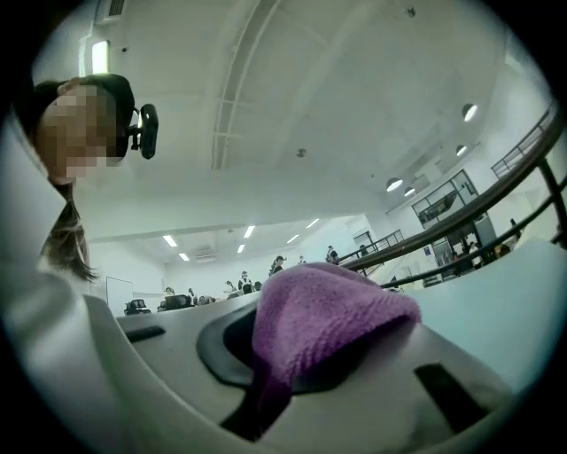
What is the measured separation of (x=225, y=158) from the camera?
2481 mm

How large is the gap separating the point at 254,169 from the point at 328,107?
211.2 centimetres

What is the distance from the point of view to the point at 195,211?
212.7 cm

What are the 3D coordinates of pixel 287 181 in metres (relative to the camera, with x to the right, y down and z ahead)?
(0.121, -1.096, 3.309)

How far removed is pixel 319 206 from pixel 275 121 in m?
2.295

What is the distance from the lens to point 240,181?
2.747m

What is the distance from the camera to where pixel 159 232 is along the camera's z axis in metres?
1.750

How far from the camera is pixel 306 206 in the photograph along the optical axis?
333.3 cm

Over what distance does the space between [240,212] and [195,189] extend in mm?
1007

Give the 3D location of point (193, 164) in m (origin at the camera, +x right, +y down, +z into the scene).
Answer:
(-1.818, -1.221, 2.298)

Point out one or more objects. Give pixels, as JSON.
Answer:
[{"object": "purple cloth", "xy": [330, 317]}]

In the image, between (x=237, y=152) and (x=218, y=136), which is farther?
(x=237, y=152)

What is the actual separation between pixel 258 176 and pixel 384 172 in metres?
4.667

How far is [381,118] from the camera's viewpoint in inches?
92.70

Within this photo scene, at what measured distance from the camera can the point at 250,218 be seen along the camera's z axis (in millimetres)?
2544

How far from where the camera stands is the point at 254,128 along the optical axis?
2227 mm

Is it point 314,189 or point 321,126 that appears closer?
point 321,126

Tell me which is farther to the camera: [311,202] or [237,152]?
[311,202]
